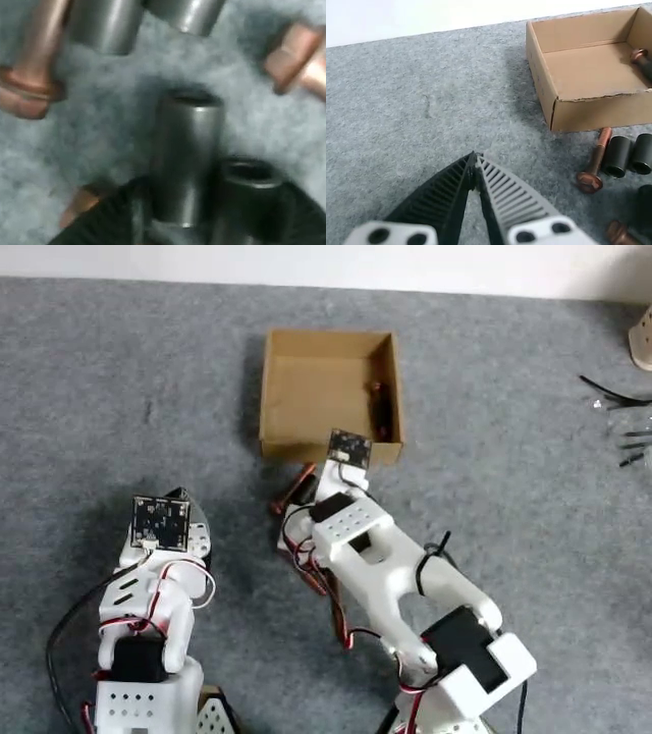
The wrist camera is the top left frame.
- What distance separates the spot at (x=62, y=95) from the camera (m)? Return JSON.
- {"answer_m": 0.119}
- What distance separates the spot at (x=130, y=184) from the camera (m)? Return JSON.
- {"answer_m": 0.117}
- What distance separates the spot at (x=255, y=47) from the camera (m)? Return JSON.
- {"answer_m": 0.104}
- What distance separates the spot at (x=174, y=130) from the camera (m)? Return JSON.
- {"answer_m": 0.107}
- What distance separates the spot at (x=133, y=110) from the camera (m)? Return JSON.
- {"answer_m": 0.118}
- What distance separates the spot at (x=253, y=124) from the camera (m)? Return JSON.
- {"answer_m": 0.110}
